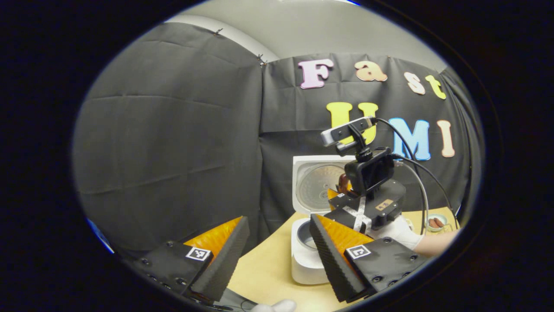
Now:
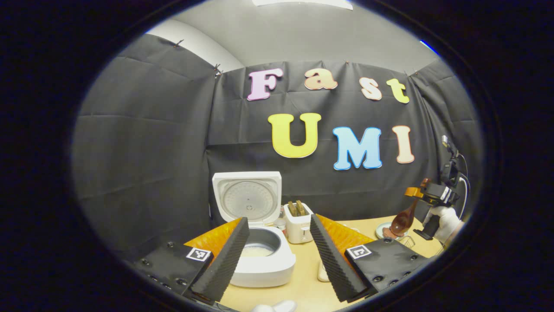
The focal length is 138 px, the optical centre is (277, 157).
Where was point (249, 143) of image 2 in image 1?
[308, 130]
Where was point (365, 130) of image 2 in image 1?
[416, 122]
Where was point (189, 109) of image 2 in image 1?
[240, 95]
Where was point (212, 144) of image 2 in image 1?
[266, 131]
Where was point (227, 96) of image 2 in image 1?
[277, 84]
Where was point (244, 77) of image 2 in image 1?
[293, 66]
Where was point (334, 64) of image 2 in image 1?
[379, 58]
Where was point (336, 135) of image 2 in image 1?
[392, 126]
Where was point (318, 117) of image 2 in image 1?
[375, 107]
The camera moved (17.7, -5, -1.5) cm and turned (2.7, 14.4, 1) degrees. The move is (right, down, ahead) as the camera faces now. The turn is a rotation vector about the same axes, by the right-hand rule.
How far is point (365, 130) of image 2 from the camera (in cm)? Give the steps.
Same point in image 1: (416, 122)
Lens distortion: too large to triangulate
Estimated depth ≈ 82.2 cm
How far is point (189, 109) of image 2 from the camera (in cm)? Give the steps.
Same point in image 1: (240, 95)
Lens distortion: too large to triangulate
Estimated depth ≈ 82.8 cm
